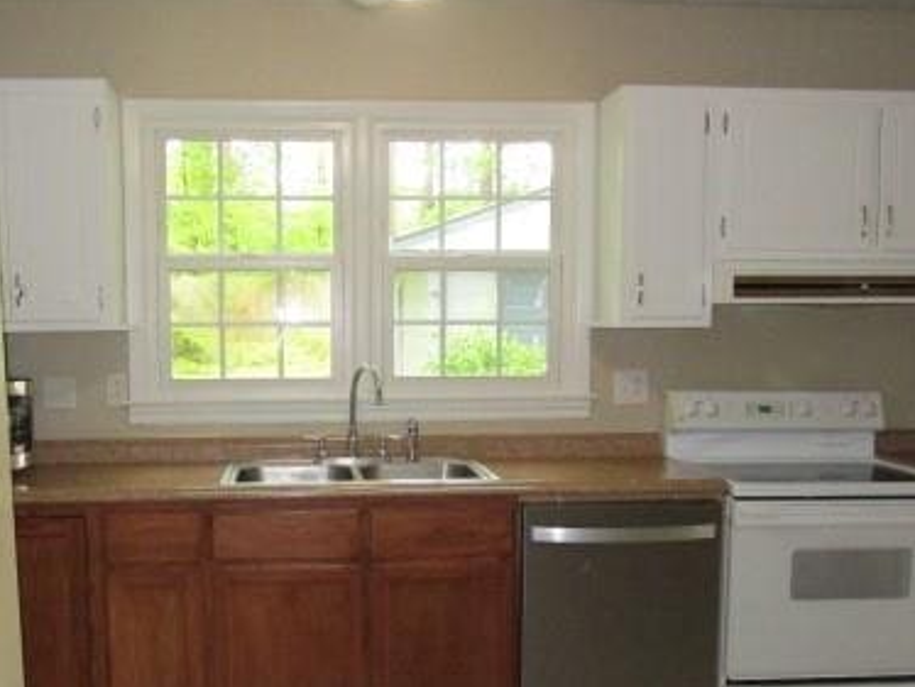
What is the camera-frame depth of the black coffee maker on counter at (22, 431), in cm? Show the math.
Edge pixels: (20, 377), (22, 472)
Physical span across the line of sight ~ 33.0 cm
Span in pixels = sqrt((22 - 20)**2 + (472 - 377)**2) = 95 px
Focal length ~ 760 px
Depth = focal length * physical span / span in pixels = 760 * 33.0 / 95 = 264.0 cm
